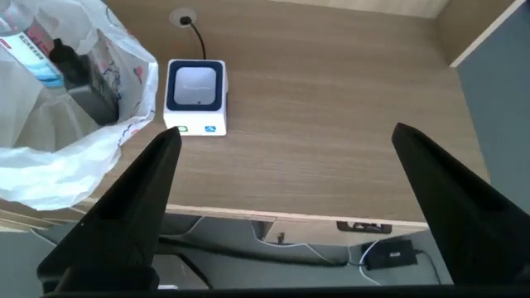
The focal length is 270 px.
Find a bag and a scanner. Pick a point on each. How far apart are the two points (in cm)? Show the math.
Bag: pixel (74, 157), depth ≈ 35.3 cm
Scanner: pixel (195, 94), depth ≈ 43.3 cm
Difference across the image ≈ 17.2 cm
Depth difference = 43.3 − 35.3 = 8.0 cm
Straight-line distance = √(difference across the image² + depth difference²) = √(17.2² + 8.0²) = 19.0 cm
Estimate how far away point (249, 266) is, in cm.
109.7
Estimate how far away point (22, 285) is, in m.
0.942
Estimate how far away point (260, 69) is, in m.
0.545
